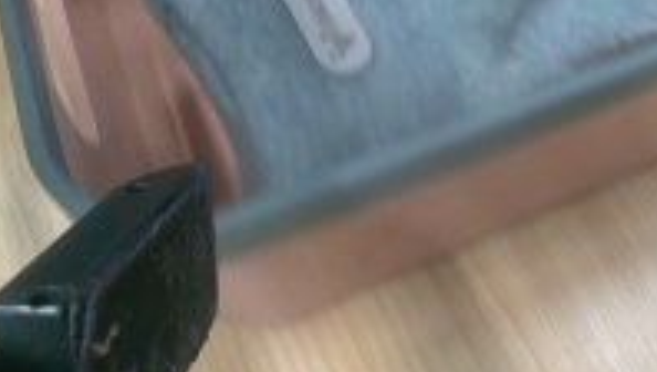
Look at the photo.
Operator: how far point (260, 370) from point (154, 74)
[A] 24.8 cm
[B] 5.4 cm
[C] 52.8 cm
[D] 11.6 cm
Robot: D
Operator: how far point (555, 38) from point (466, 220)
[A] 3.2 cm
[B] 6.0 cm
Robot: B
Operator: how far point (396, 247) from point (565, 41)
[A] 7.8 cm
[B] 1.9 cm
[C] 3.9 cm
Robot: A
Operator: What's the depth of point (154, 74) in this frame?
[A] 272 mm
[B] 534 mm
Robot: A
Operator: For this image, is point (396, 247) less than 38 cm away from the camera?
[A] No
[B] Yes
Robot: B
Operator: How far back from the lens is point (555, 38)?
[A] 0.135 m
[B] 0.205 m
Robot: B
